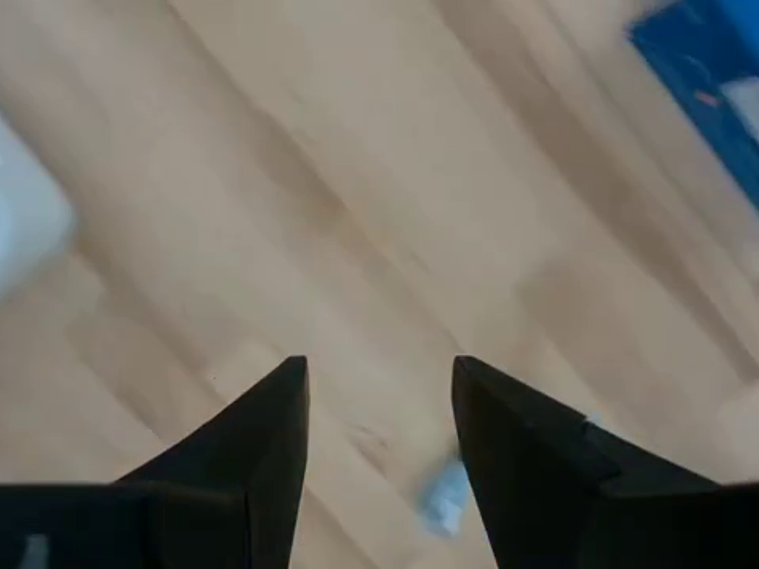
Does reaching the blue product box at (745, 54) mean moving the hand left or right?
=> right
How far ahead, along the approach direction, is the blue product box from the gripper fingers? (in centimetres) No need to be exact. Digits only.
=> 18
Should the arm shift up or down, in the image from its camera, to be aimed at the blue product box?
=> up
